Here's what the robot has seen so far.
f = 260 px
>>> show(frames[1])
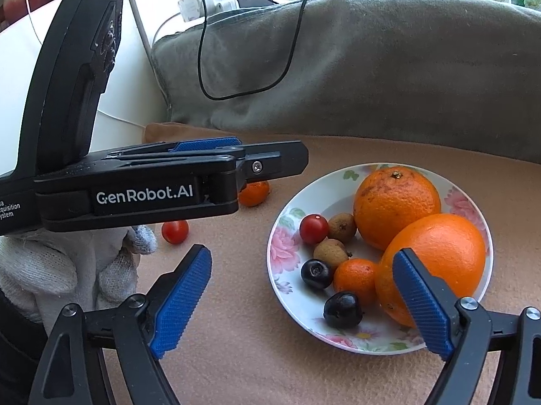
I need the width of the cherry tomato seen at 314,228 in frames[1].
2.5 cm
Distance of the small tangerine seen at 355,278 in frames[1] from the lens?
15.6 cm
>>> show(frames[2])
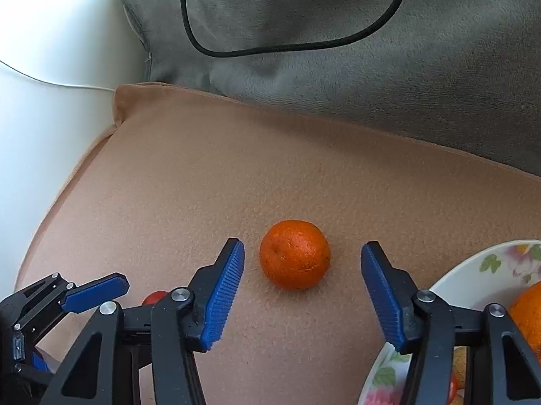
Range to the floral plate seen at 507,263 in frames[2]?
10.0 cm
